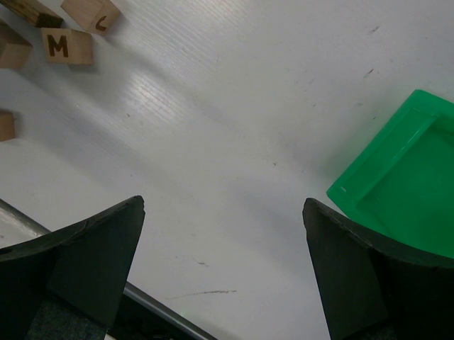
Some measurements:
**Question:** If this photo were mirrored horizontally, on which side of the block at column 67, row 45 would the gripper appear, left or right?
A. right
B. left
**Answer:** B

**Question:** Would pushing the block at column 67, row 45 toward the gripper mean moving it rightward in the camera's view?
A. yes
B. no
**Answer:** A

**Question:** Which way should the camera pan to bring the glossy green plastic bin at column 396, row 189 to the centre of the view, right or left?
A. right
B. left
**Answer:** A

